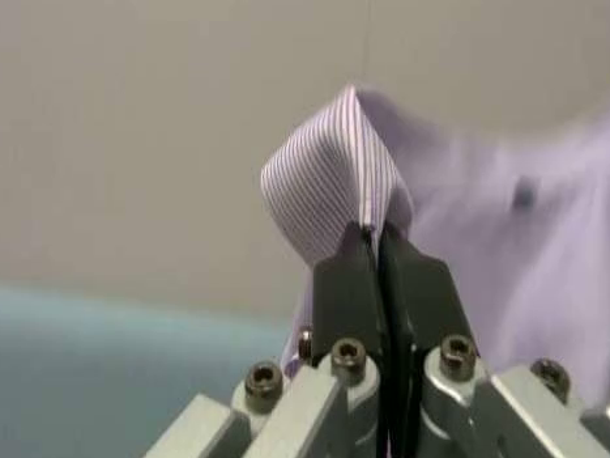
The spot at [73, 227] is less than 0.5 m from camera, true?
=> no
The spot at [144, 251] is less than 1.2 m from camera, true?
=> yes
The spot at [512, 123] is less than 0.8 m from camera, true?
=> yes
